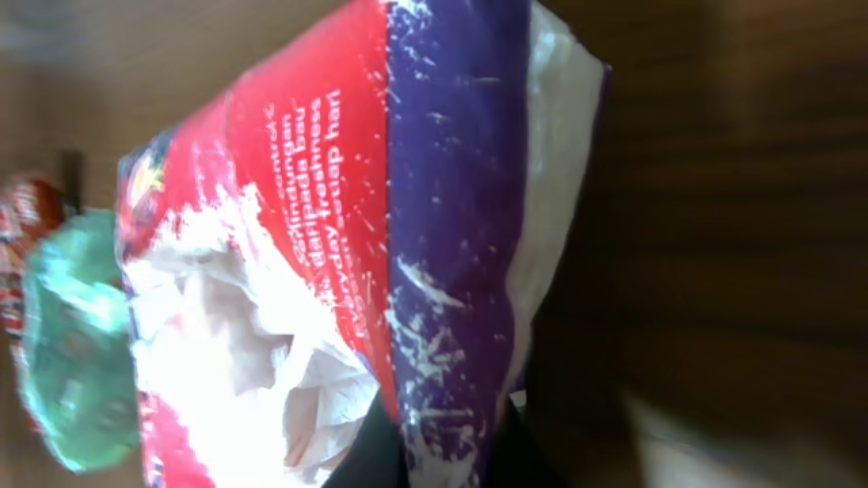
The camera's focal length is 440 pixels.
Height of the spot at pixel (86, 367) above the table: 1.4 in
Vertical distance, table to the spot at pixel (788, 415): 0.0 in
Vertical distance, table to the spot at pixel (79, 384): 1.5 in
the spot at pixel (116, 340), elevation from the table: 1.0 in
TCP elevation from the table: 1.1 in
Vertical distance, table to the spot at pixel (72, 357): 1.5 in
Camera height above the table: 4.2 in
